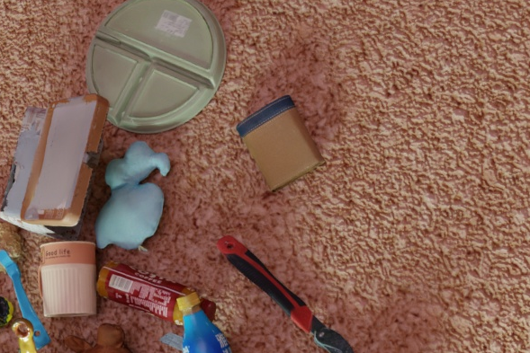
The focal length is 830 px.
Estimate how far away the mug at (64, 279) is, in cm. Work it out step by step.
Edge pixels: (68, 241), (68, 316)
Real size ≈ 11.4 cm
Size in the image = 316 - 241 = 75 px
Distance from the camera = focal length * real size / size in the image = 830 * 11.4 / 75 = 126.2 cm
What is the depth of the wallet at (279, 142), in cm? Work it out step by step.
Edge pixels: (261, 107), (300, 177)
Real size ≈ 11.4 cm
Size in the image = sqrt((300 - 261)^2 + (177 - 107)^2) = 80 px
Distance from the camera = focal length * real size / size in the image = 830 * 11.4 / 80 = 118.3 cm
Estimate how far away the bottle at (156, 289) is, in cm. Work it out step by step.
Edge pixels: (98, 275), (215, 317)
Real size ≈ 18.1 cm
Size in the image = sqrt((215 - 98)^2 + (317 - 275)^2) = 124 px
Distance from the camera = focal length * real size / size in the image = 830 * 18.1 / 124 = 121.2 cm
